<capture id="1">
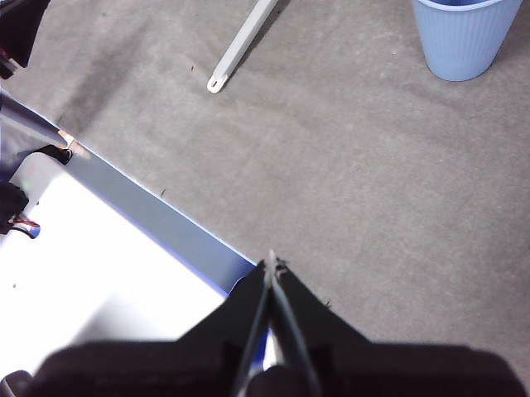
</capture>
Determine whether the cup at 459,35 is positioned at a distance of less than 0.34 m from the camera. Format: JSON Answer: {"value": true}
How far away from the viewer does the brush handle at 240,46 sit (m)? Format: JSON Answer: {"value_m": 0.431}
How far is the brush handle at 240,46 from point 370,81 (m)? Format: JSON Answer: {"value_m": 0.159}
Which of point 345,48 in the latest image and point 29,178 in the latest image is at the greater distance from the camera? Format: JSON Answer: {"value": "point 29,178 in the latest image"}
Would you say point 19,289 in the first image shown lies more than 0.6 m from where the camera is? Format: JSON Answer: {"value": false}
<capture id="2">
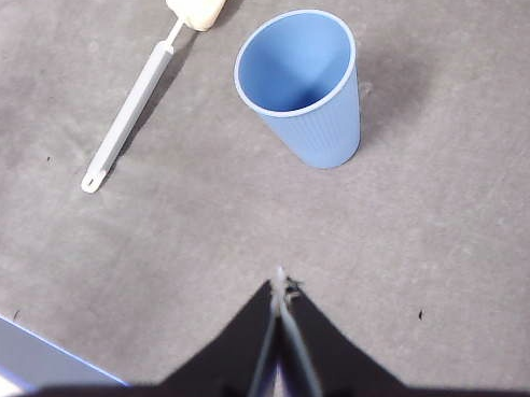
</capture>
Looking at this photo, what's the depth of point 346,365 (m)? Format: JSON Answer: {"value_m": 0.086}
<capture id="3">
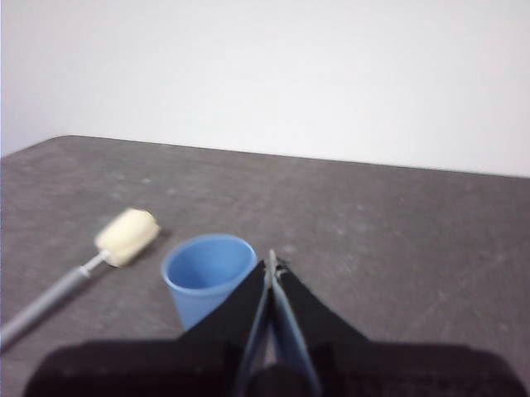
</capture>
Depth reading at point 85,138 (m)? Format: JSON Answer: {"value_m": 0.979}
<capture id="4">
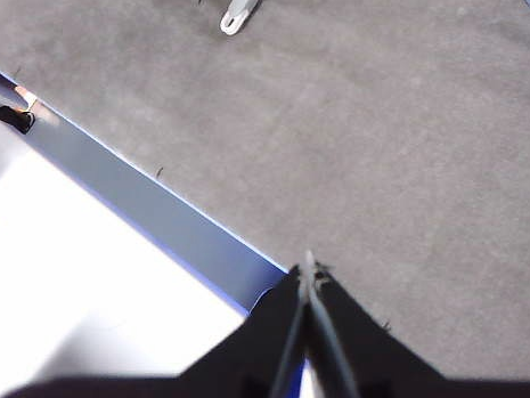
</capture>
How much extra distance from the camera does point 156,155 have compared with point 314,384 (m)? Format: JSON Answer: {"value_m": 0.317}
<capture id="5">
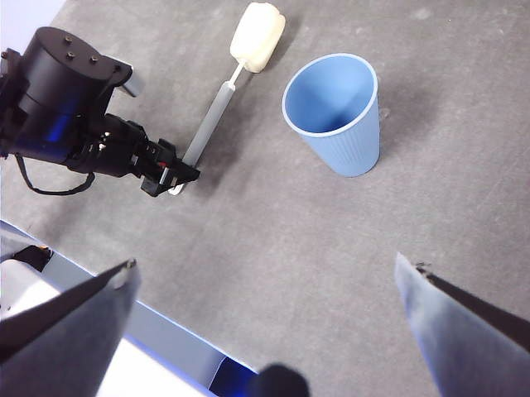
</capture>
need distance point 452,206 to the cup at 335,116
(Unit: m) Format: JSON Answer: {"value_m": 0.145}
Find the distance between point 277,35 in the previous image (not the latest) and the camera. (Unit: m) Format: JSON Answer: {"value_m": 0.410}
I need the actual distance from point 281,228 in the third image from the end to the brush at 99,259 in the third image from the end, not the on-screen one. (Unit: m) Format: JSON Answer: {"value_m": 0.252}
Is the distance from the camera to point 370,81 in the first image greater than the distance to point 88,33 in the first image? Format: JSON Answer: {"value": false}
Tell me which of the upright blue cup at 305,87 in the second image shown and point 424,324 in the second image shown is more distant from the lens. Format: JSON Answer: {"value": "upright blue cup at 305,87 in the second image shown"}
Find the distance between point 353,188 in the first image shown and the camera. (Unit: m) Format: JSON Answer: {"value_m": 0.342}
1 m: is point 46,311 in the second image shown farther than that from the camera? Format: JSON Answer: {"value": false}
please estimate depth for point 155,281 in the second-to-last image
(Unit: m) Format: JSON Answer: {"value_m": 0.403}
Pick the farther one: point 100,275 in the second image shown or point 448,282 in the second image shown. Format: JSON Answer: {"value": "point 100,275 in the second image shown"}
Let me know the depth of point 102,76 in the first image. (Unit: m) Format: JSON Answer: {"value_m": 0.509}
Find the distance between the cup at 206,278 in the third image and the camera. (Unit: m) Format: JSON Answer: {"value_m": 0.361}
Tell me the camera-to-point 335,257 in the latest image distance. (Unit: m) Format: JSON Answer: {"value_m": 0.369}
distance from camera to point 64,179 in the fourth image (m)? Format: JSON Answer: {"value_m": 0.469}
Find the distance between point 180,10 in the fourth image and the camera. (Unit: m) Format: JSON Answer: {"value_m": 0.461}
